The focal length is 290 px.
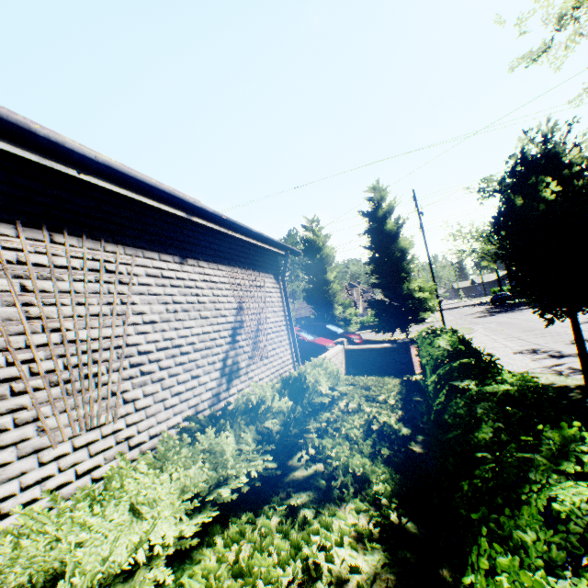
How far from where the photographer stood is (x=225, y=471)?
3.06 meters

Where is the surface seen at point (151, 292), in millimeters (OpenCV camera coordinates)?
(-1778, -17, 3658)

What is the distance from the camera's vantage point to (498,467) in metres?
1.95

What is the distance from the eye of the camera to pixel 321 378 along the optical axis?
649cm

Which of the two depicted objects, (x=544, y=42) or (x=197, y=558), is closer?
(x=197, y=558)

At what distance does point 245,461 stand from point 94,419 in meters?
1.64

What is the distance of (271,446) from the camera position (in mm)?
3691

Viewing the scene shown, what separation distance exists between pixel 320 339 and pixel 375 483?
1083 centimetres

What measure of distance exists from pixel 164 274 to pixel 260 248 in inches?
121

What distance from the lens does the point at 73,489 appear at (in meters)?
2.49

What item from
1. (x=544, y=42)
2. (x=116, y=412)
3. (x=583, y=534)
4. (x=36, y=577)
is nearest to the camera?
(x=583, y=534)

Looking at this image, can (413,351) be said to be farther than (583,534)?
Yes

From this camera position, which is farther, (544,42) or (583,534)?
(544,42)

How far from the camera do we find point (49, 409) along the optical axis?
2.44m

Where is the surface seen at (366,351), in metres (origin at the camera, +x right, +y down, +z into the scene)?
(2.93, 2.33, 11.95)

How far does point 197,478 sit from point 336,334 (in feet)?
49.5

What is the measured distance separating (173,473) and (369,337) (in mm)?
28665

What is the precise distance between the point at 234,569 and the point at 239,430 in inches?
53.8

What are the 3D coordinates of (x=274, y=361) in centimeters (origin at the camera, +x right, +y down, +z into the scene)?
(-43, 146, 634)

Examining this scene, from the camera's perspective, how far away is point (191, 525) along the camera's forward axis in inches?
96.0

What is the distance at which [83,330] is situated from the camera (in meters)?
2.82

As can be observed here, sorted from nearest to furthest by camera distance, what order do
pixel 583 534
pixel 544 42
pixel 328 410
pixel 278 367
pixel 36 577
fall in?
1. pixel 583 534
2. pixel 36 577
3. pixel 328 410
4. pixel 278 367
5. pixel 544 42

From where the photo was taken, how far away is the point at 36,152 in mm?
2463
